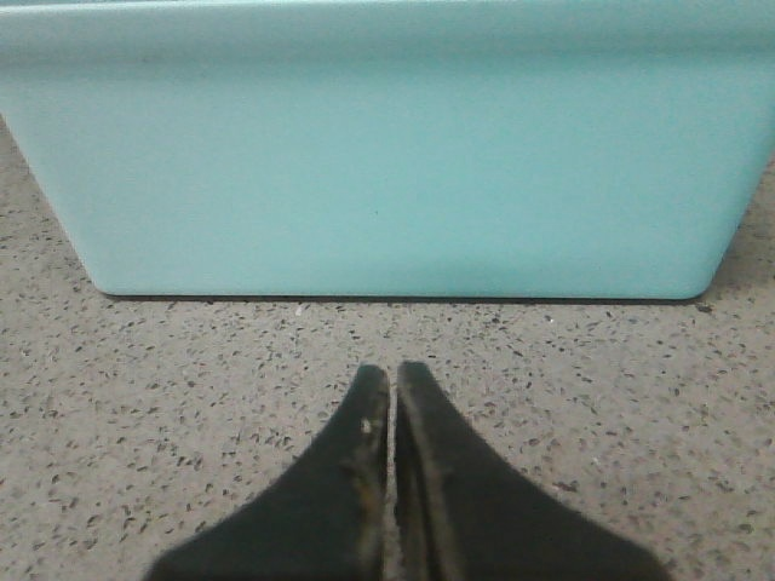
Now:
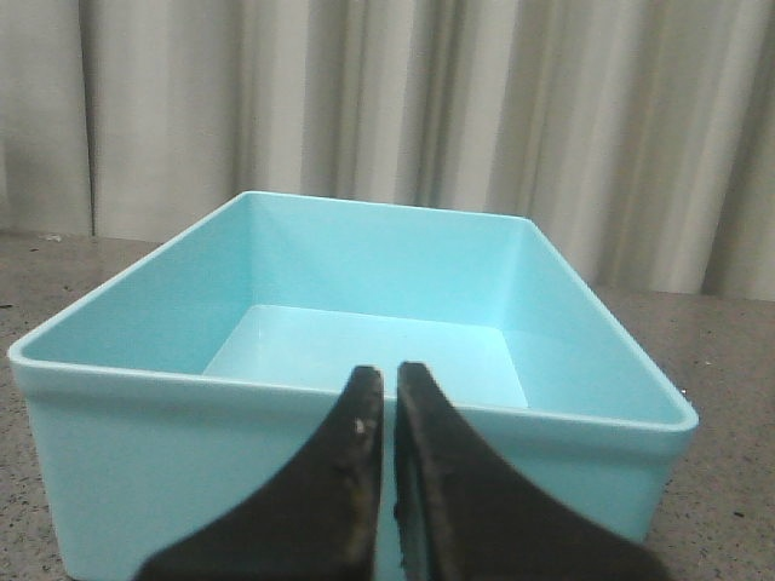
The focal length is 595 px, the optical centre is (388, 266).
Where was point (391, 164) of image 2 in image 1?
out of view
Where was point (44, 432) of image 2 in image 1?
[12, 110]
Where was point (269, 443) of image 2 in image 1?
[281, 91]
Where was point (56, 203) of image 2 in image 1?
out of view
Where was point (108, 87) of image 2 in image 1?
out of view
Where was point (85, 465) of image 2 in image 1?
[73, 149]
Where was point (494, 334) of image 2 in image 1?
hidden
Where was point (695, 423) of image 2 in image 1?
out of view
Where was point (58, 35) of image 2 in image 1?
out of view
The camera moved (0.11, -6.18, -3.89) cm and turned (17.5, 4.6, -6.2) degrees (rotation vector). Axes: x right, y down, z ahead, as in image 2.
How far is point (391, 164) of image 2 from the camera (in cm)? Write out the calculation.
Same point in image 1: out of view, so can't triangulate
Depth ≈ 65.7 cm
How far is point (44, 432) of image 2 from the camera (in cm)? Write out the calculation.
Same point in image 1: (12, 110)
Lens distortion: small
Without the rotation = (12, 110) rotated by (-17.5, -4.6, 6.2) degrees = (-30, 249)
Shift in y = 249 - 432 = -183 px
Pixels from centre = 249 - 266 = -17 px
Depth = (focal length * move down - pixels from centre * move ahead) / shift = (595 * (-6.18) - (-17) * (-3.89)) / (-183) = (-3677.1 - 66.13) / (-183) = -3743.23 / (-183) = 20.5 cm
